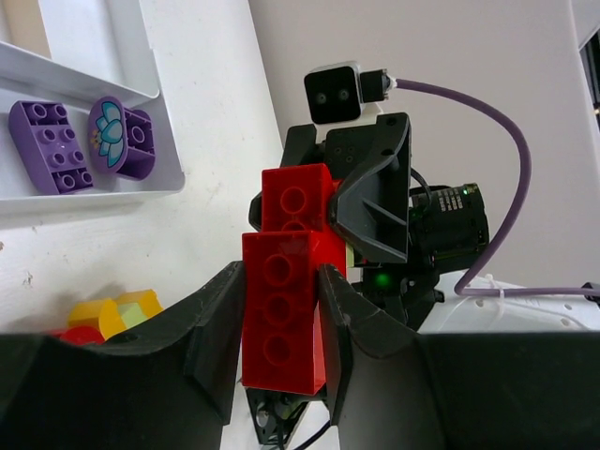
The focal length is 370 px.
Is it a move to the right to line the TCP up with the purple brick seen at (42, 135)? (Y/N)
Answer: N
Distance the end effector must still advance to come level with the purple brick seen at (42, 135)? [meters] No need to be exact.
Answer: The approach depth from the fingertips to the purple brick seen at (42, 135) is about 0.11 meters.
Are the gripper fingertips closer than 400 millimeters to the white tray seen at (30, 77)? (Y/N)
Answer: Y
